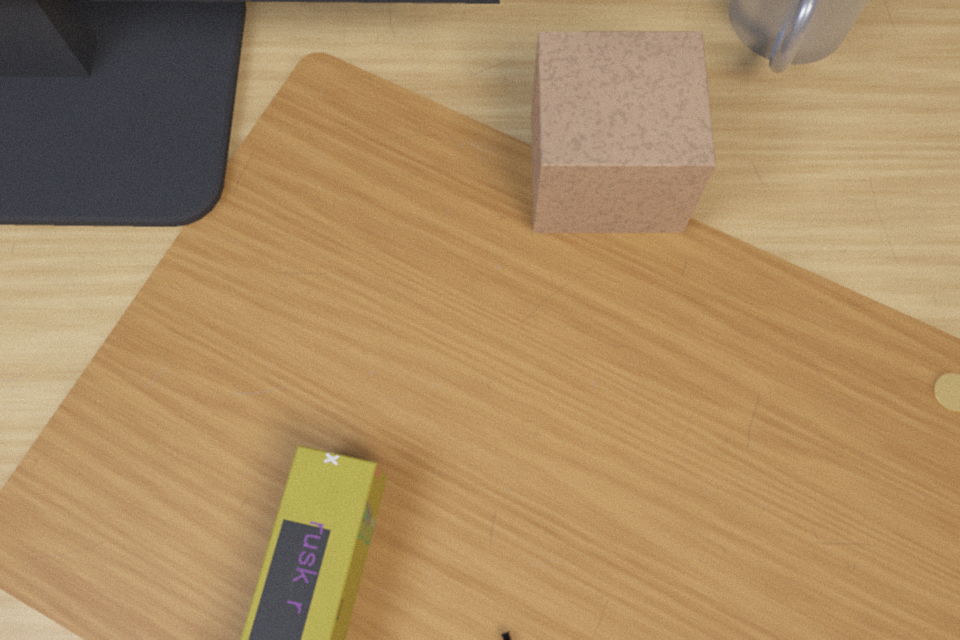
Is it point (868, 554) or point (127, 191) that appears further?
point (127, 191)

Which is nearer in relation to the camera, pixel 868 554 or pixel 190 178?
pixel 868 554

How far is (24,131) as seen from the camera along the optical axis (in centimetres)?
49.9

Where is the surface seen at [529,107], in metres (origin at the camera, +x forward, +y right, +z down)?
(0.517, 0.029, -0.124)

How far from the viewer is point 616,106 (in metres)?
0.426

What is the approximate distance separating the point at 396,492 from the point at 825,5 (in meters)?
0.343

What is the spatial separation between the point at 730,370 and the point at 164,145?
0.333 metres

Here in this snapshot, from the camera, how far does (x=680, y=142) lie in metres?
0.419

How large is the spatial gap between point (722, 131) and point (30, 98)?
0.397 m

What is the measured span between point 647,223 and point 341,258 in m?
0.166

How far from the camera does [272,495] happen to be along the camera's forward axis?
44.1 centimetres

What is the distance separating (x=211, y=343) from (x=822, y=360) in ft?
1.051

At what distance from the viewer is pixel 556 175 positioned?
0.425m

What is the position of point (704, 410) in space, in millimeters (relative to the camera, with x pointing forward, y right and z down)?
(453, 115, 46)

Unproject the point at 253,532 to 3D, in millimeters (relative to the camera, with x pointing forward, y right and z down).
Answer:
(435, -111, 104)

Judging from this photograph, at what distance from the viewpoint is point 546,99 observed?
427 millimetres

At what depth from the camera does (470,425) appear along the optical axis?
1.482 feet

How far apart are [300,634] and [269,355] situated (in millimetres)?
149

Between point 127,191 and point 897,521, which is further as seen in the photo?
point 127,191

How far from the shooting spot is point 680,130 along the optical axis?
1.382 ft

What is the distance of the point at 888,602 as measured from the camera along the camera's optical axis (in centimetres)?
42.2
